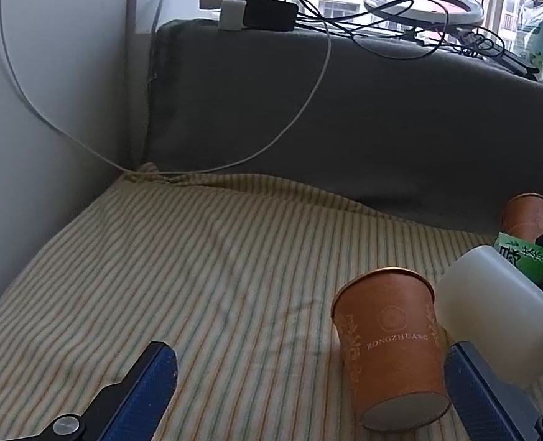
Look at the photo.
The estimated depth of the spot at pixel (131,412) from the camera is 3 in.
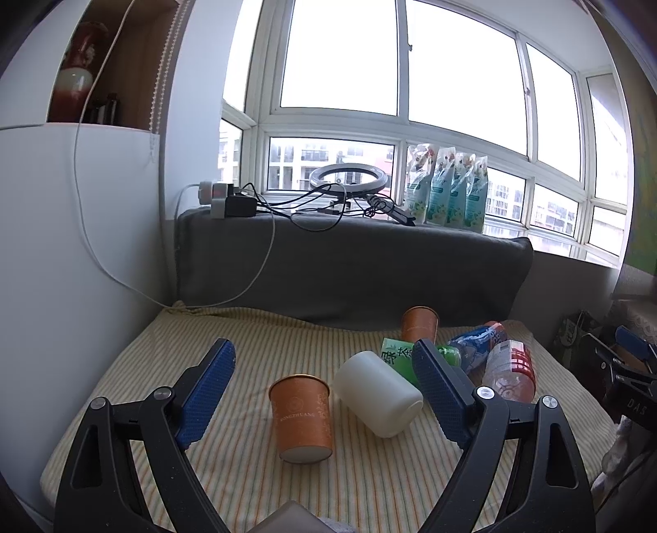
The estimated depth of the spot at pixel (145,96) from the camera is 13 in.
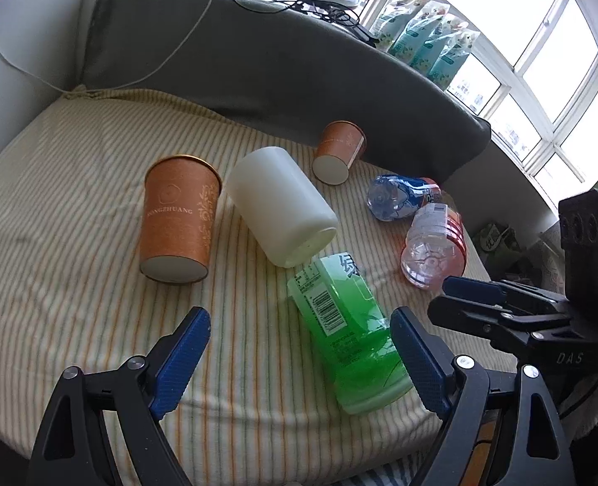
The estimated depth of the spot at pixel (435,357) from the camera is 3 in.
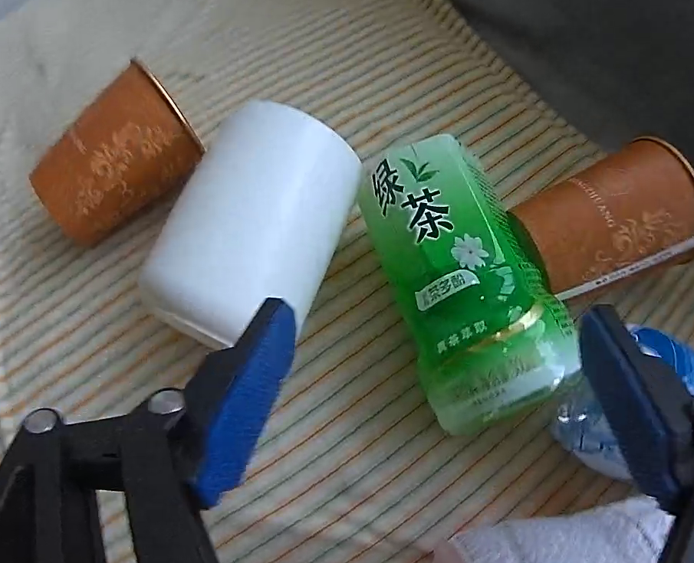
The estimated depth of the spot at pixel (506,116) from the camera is 11 in.
